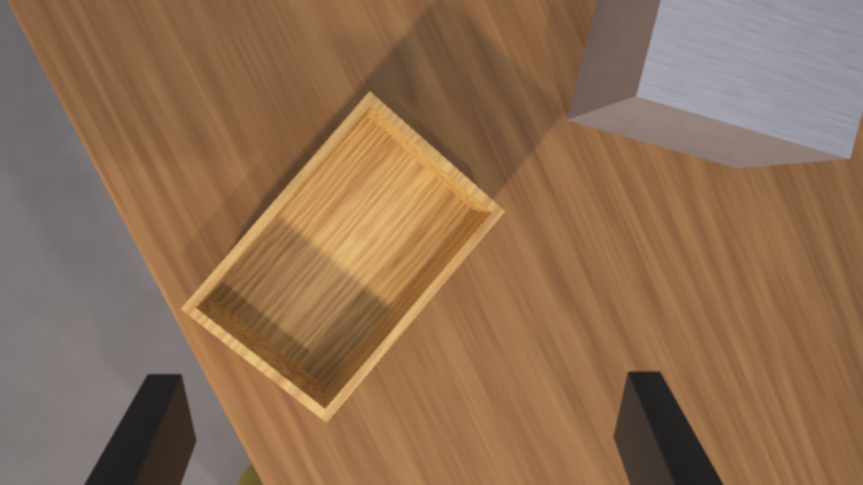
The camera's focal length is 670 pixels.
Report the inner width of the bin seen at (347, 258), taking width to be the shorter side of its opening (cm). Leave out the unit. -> 5.6
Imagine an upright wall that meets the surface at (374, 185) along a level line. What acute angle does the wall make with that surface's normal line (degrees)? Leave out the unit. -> 0
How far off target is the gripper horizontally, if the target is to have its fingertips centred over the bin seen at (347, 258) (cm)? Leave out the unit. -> 1.7
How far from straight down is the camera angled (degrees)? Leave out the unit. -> 9
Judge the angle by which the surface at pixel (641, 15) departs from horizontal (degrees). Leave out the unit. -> 90
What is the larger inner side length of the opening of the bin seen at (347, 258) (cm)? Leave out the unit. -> 9.1
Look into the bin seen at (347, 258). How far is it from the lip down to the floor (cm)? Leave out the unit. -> 2.9
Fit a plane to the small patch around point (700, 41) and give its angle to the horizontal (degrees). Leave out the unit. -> 0
